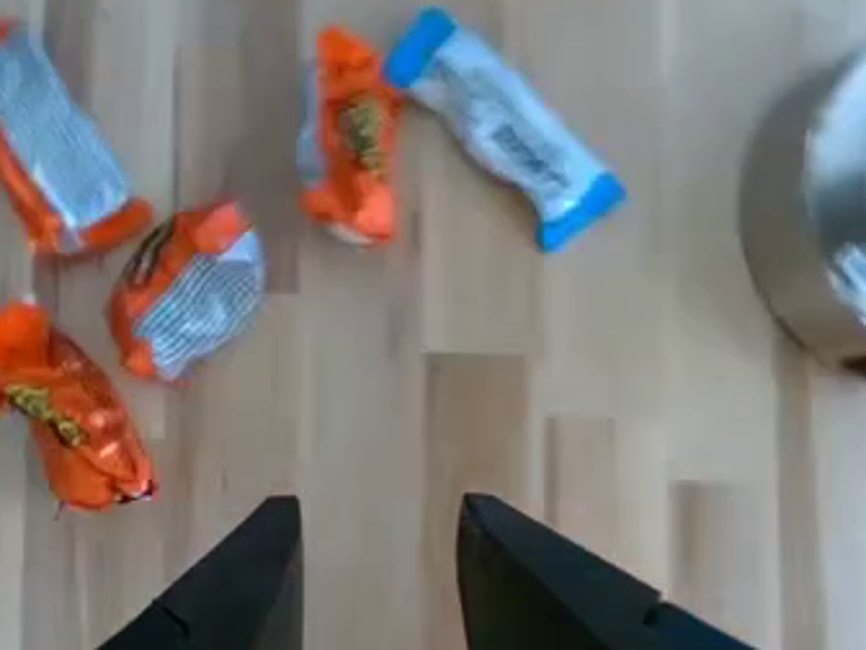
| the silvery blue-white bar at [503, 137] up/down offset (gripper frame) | 1.4 in up |
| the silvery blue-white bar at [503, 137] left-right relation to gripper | right |
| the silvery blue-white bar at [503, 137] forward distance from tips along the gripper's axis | 7.9 in |
